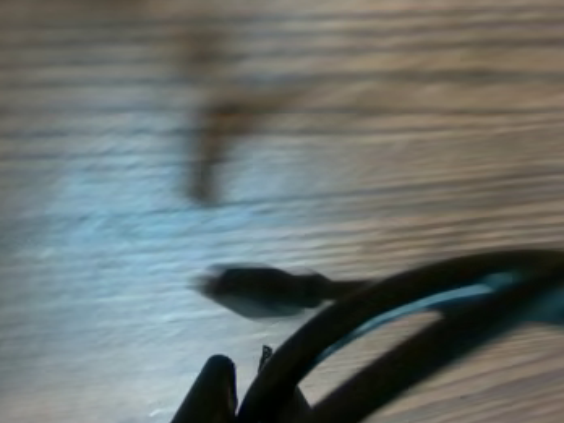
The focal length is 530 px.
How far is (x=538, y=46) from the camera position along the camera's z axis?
0.457ft

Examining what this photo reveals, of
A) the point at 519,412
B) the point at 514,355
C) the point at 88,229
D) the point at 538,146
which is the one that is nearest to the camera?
the point at 88,229

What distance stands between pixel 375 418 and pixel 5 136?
0.180 meters

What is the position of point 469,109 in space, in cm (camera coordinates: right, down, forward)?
(5.1, -2.8, 14.5)

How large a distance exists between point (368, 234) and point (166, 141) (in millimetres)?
69

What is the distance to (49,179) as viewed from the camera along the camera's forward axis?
0.419 ft

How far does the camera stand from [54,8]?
106 millimetres

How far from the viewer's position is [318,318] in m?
0.179

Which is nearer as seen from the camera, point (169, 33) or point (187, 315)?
point (169, 33)

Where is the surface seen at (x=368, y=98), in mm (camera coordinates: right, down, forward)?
(22, -29, 136)

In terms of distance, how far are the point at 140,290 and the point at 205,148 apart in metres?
0.051

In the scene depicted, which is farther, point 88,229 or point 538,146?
point 538,146

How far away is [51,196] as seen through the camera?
131mm

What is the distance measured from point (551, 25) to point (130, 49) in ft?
0.347

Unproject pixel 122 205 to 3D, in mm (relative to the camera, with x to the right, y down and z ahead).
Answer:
(-42, -2, 137)

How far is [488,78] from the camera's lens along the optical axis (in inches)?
5.55

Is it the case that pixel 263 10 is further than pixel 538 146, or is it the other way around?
pixel 538 146

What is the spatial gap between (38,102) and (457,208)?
0.123 metres

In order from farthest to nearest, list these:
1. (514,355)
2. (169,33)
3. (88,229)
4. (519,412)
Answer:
1. (519,412)
2. (514,355)
3. (88,229)
4. (169,33)

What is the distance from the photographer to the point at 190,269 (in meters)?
0.155

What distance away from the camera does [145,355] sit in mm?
171

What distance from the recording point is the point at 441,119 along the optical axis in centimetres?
14.5
